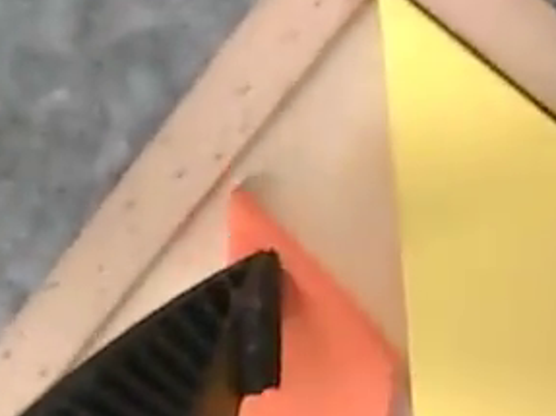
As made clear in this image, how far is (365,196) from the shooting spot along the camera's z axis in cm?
12.9

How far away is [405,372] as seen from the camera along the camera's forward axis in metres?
0.141

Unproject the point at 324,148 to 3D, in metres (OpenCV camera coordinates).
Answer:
(0.007, -0.009, 0.126)

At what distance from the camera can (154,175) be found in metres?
0.124

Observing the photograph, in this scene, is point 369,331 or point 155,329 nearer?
point 155,329

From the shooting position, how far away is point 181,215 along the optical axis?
0.126 meters

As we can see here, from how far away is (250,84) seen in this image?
11.6 centimetres

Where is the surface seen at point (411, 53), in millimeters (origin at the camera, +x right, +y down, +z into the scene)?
(17, -20, 112)

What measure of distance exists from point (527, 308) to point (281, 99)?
0.047m

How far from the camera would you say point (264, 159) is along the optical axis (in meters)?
0.128

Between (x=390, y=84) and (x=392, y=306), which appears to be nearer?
(x=390, y=84)

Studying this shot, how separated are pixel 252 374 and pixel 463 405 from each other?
38 millimetres

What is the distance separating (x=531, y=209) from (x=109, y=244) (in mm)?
60

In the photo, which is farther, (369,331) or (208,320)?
(369,331)

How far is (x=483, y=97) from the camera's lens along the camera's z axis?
4.49 inches

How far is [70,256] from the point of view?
0.132 metres

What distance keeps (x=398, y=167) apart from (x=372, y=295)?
24 mm

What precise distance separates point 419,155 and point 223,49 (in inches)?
1.18

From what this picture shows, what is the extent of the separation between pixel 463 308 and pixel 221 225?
0.038m

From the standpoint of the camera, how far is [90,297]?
0.439 ft

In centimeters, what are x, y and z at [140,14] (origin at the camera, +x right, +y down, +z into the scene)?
(-1.9, -2.7, 12.2)
